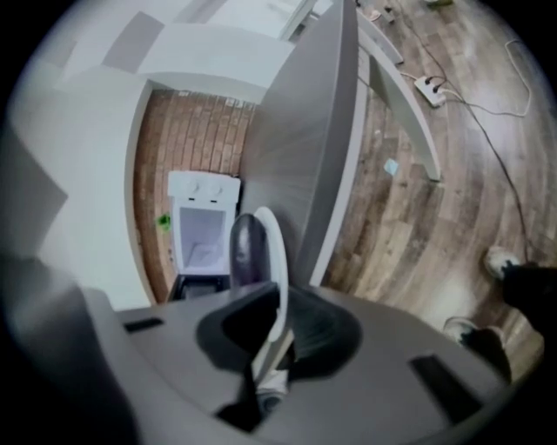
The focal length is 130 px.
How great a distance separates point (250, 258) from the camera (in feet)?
0.392

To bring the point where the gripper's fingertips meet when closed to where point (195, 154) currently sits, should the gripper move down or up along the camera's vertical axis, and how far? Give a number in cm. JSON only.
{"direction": "up", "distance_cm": 44.3}

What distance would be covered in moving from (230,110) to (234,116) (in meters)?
0.045

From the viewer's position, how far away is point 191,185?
1.218 feet

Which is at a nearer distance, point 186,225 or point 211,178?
point 211,178

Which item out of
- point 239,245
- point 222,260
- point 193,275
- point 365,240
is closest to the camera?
point 239,245

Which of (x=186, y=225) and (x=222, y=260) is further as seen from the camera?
(x=222, y=260)

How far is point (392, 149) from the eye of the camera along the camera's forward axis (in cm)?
57.2

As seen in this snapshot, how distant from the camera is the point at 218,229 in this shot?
735 millimetres

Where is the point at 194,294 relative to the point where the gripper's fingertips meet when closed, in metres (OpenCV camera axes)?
(-0.330, 0.242, 0.311)

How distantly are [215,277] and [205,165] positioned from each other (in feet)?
2.093

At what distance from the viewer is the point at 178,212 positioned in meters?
0.406

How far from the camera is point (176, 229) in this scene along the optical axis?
0.417m

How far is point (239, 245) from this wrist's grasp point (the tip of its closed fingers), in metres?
0.046

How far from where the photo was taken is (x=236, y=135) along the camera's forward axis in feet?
2.329

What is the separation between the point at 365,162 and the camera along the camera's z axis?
72.9 centimetres

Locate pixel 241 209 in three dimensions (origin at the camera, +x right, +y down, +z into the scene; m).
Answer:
(-0.130, -0.030, 0.421)

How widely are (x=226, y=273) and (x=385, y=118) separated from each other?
4.163 ft

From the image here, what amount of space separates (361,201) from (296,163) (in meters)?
0.814

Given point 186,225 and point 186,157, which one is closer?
point 186,225

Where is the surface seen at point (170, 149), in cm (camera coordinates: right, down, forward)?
(-66.3, -42.0, 59.2)

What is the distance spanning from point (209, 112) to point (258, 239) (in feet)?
3.015

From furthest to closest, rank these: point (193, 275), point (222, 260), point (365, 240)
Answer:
point (365, 240) → point (222, 260) → point (193, 275)

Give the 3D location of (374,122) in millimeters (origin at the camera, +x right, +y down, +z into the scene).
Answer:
(622, -638, 644)

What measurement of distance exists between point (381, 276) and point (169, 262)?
1.409 meters

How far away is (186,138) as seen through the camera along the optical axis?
0.612 m

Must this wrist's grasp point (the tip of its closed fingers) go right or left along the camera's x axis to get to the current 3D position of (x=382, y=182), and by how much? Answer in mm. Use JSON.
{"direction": "right", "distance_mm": 601}
